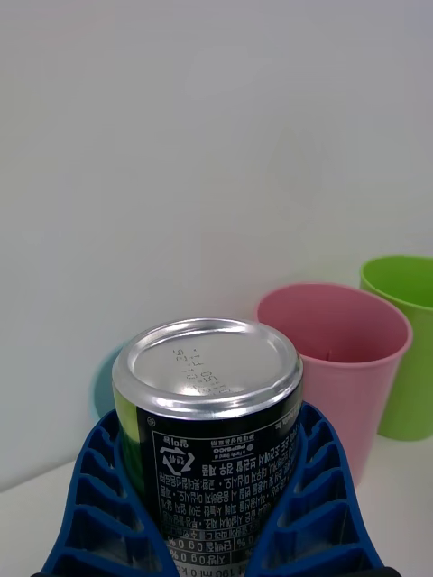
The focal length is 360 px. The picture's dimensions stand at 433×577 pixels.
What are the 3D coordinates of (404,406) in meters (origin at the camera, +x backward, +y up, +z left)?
(-0.459, -0.151, -0.247)

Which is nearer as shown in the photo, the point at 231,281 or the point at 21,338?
the point at 21,338

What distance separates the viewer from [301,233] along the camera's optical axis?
1.814 feet

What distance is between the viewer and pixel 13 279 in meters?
0.377

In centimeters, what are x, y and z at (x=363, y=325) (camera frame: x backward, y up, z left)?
(-44.6, -4.5, -18.8)

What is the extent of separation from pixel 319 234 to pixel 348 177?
0.326ft

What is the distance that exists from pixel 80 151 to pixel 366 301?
1.216 ft

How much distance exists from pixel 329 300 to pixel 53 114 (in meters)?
0.381

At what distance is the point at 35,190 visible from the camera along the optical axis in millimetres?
358

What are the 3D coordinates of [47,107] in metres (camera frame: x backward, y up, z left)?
(-0.339, 0.176, 0.162)

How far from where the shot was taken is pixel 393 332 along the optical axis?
394 mm

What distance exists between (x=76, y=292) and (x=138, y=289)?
76mm

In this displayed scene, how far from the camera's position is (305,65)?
45.2cm

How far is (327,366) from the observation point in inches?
12.52

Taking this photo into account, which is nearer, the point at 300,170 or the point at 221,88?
the point at 221,88

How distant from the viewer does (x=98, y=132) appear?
1.213 feet

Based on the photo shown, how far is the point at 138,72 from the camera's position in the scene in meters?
0.366

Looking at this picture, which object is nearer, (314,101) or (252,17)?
(252,17)

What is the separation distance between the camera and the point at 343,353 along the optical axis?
1.585ft

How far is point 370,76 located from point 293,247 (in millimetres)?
266

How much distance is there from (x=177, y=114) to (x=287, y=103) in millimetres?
156
